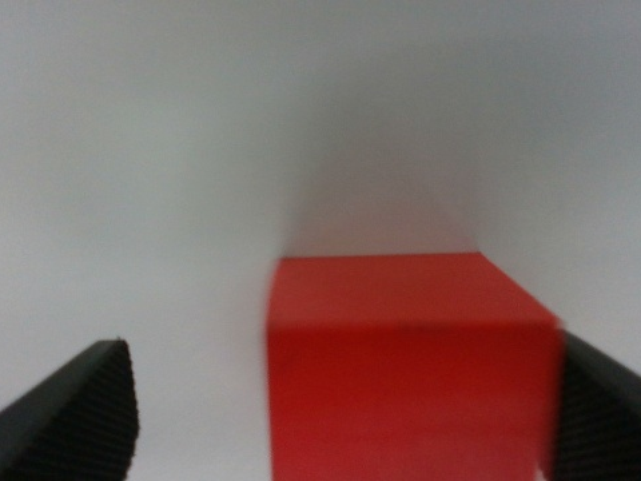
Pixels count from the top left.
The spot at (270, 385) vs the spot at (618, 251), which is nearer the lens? spot at (270, 385)
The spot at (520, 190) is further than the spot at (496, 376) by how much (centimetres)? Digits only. 4.4
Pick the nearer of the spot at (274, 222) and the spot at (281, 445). spot at (281, 445)
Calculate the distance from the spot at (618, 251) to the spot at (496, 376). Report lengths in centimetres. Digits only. 7.1
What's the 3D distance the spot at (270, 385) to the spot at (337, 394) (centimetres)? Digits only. 1.2
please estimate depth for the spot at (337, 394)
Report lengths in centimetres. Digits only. 11.0
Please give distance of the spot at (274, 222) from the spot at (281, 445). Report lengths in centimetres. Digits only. 5.9
